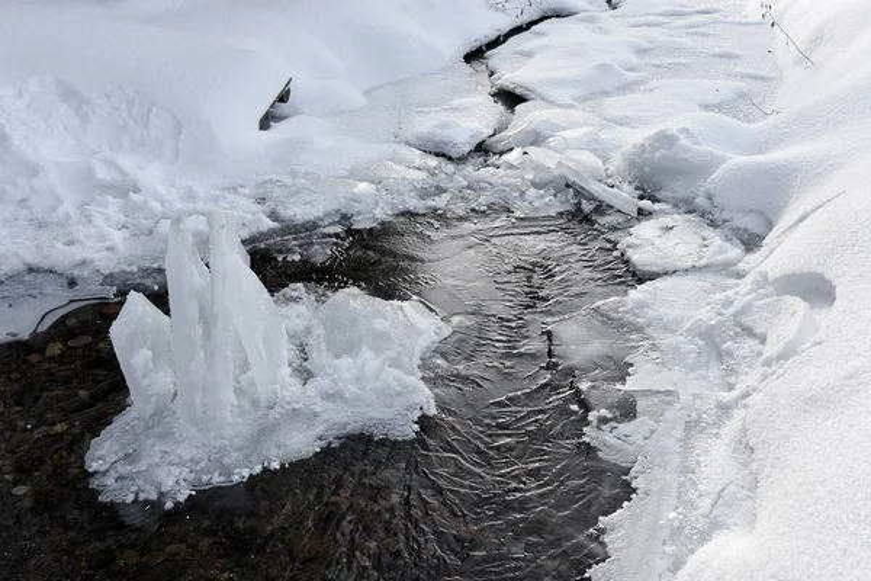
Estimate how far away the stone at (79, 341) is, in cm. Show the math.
Endpoints: (68, 346), (92, 337)
True size ≈ 17.6 cm
Size in pixels = √((92 − 68)² + (346 − 337)²) = 26 px
Focal length ≈ 820 px
Distance = focal length × true size / size in pixels = 820 × 17.6 / 26 = 555.1 cm
